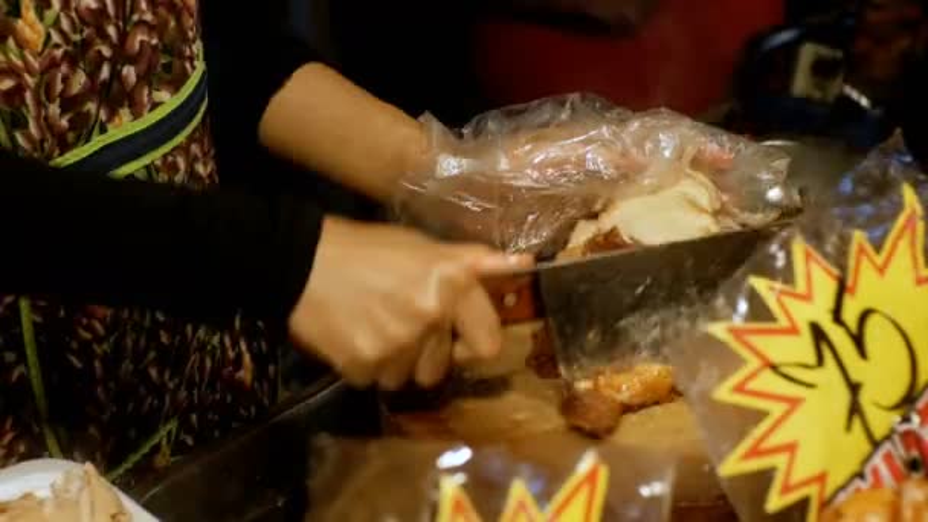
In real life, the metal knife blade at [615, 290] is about 0.21 meters long.
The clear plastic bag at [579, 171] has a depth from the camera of 1.39 meters.
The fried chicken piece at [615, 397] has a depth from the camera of 1.26 meters.
